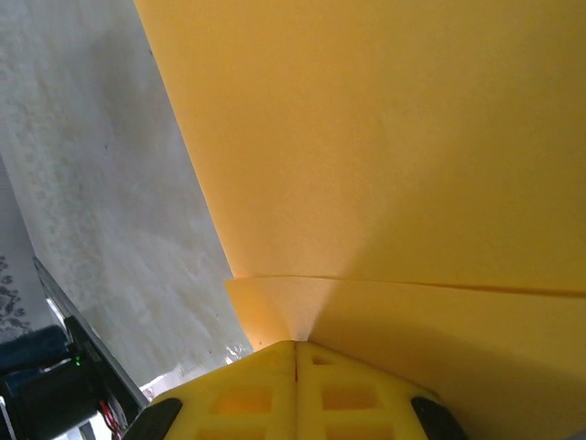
By what amount is the spot at (162, 256) deeper than the spot at (548, 126) (metres)?
0.106
Is the distance from the camera to the spot at (150, 52) greater than the distance to the spot at (569, 128)?
yes
Compared with the spot at (63, 201), is the spot at (131, 242) farther from the camera?
no
The spot at (569, 128) to the spot at (150, 52), how far (metres)?
0.106
Taking depth into account, what's the distance between the spot at (131, 242) and the spot at (63, 201) (metres)?
0.133
How far is the spot at (104, 35) from me, looking through this camera (metres)?
0.126
What is the direct line distance between the spot at (104, 35) and the spot at (162, 256) (metres)?
0.084
